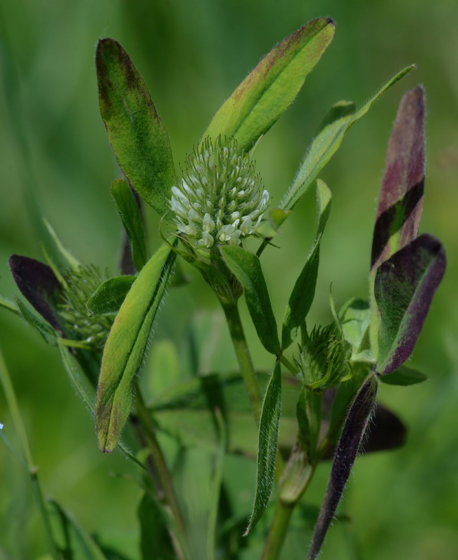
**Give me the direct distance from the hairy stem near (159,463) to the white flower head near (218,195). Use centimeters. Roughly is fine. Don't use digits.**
Five centimetres.

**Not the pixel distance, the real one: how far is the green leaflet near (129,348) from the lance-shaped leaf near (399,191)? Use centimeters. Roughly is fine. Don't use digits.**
Five centimetres.

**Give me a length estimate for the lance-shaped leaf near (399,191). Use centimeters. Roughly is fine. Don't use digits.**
Four centimetres.

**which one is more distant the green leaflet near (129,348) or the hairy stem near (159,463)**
The hairy stem.

